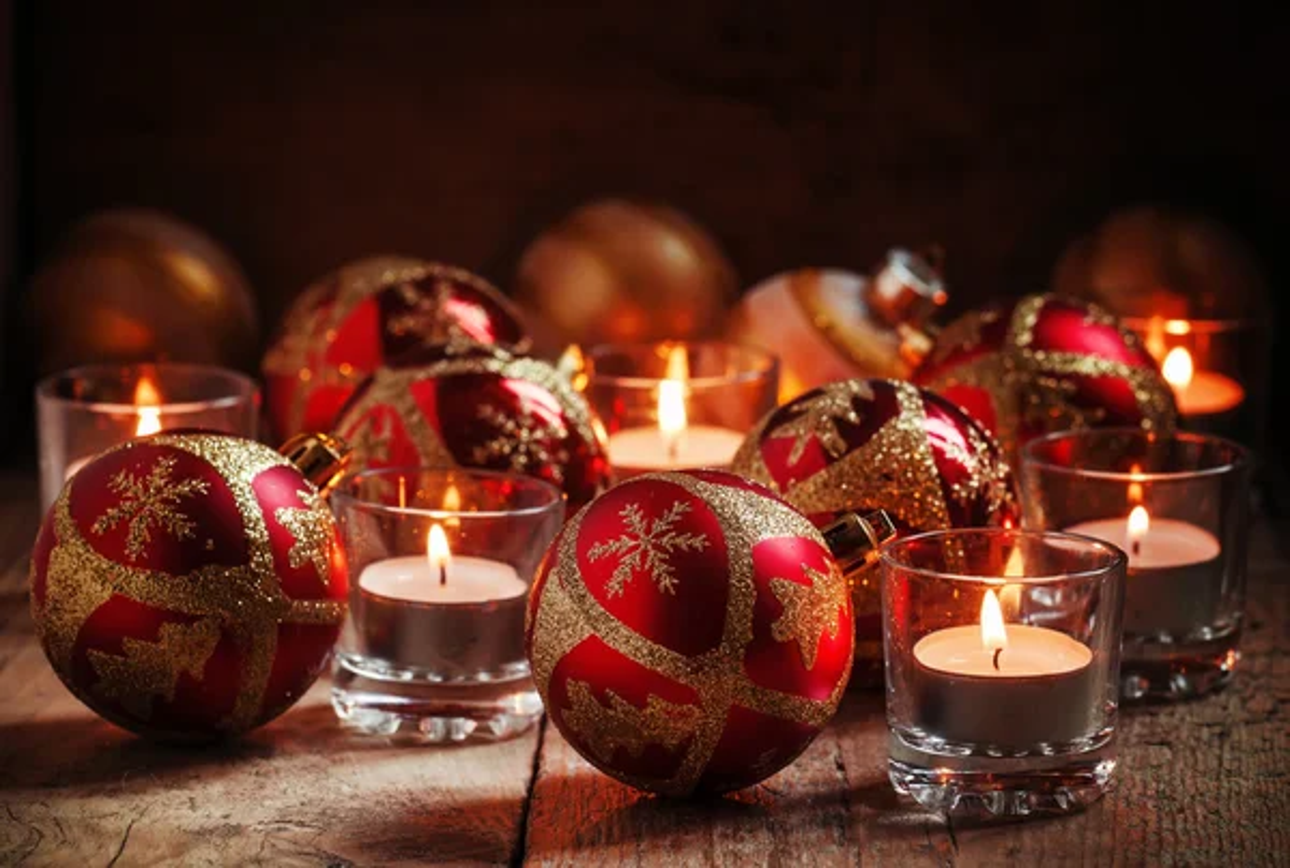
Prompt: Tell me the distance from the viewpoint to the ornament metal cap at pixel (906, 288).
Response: 94.3 centimetres

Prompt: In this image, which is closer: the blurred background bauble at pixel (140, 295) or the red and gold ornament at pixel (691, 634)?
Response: the red and gold ornament

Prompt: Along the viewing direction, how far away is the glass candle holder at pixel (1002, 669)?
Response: 63.9 centimetres

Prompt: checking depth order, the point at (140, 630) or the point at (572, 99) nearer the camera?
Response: the point at (140, 630)

